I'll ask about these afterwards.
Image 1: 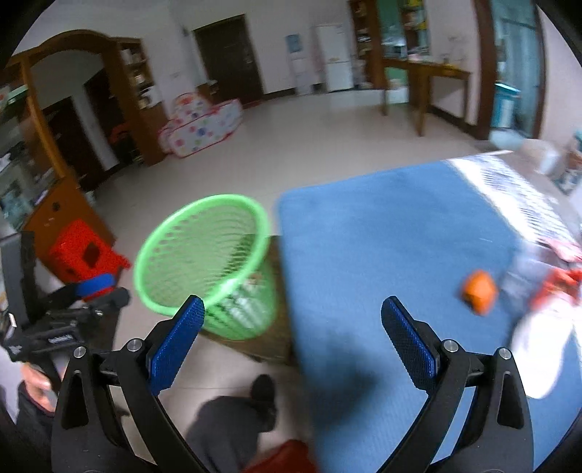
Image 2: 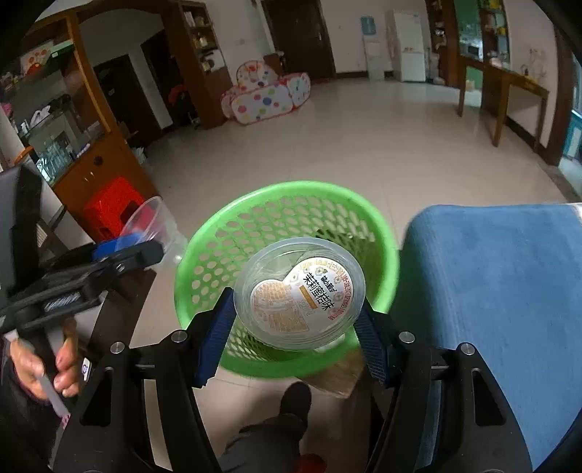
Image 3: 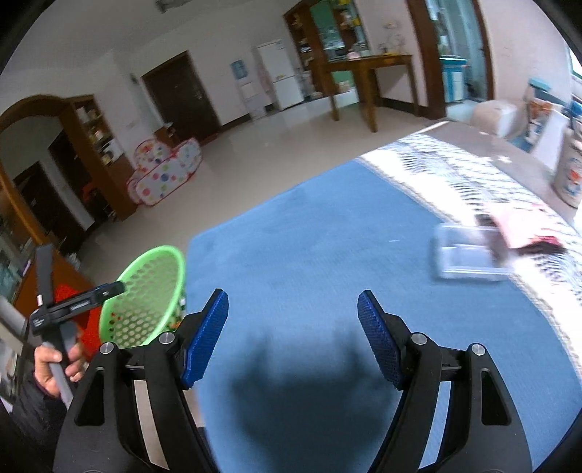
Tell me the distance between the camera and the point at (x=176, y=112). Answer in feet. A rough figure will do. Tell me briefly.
Roughly 12 ft.
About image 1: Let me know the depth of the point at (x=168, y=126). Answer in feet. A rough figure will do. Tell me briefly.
The camera is 9 ft from the point at (x=168, y=126).
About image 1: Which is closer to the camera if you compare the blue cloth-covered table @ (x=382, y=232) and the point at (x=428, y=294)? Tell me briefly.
The closer one is the point at (x=428, y=294).
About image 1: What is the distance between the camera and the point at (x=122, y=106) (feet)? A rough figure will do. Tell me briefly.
Its depth is about 7 ft.
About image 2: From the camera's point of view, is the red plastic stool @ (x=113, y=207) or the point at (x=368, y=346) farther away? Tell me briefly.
My answer is the red plastic stool @ (x=113, y=207).
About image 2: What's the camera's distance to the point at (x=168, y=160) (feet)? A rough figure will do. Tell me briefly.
It's roughly 8 ft from the lens.
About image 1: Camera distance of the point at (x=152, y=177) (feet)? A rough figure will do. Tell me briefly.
8 ft or so.
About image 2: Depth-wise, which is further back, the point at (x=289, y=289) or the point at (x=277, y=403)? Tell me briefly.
The point at (x=277, y=403) is further away.
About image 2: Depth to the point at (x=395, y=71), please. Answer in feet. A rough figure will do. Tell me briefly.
10 ft from the camera.
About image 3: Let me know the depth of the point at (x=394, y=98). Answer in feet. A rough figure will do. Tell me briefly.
About 7 ft.
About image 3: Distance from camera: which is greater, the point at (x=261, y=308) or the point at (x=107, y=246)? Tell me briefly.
That would be the point at (x=107, y=246).
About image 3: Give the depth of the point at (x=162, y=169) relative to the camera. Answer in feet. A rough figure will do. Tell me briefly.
Close to 8 ft.
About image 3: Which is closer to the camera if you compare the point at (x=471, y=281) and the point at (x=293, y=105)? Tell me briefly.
That's the point at (x=471, y=281).
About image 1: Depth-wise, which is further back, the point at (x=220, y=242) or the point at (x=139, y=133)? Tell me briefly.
Looks like the point at (x=139, y=133).
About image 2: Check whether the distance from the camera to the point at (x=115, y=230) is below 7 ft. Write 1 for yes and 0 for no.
1
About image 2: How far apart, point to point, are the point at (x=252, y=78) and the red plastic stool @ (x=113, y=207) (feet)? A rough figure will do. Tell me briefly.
Close to 10 ft.
